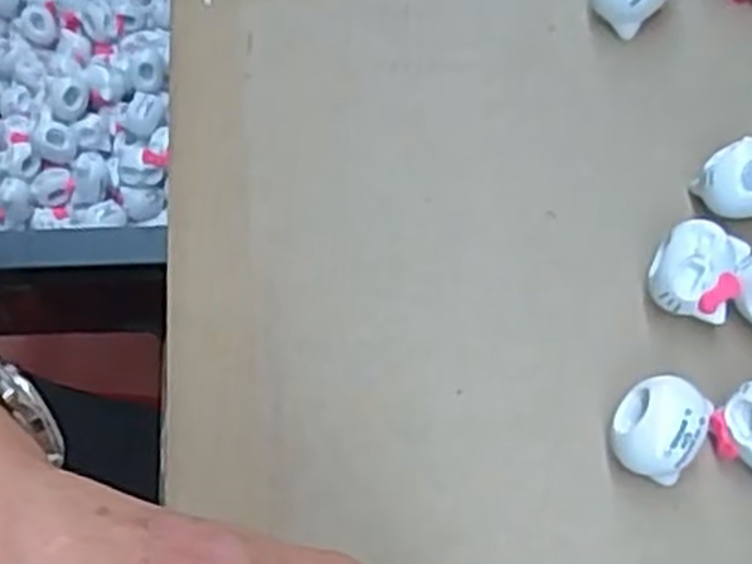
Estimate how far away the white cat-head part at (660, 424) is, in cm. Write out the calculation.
Opposite edges: (687, 380), (629, 473)
True size ≈ 2.8 cm
Size in the image = sqrt((687 - 629)^2 + (473 - 380)^2) = 110 px
Focal length ≈ 980 px
Distance = focal length * true size / size in the image = 980 * 2.8 / 110 = 24.9 cm
